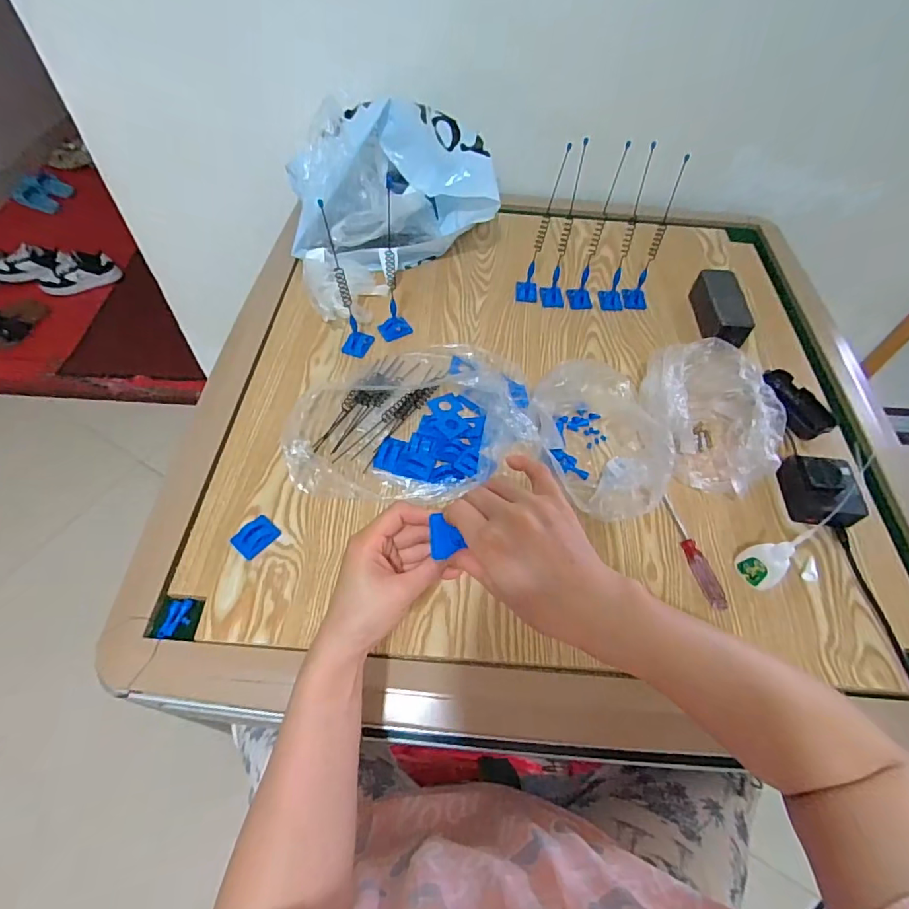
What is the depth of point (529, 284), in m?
0.70
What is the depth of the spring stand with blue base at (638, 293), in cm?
72.2
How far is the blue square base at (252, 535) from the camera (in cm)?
54.6
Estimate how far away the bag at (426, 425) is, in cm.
61.2
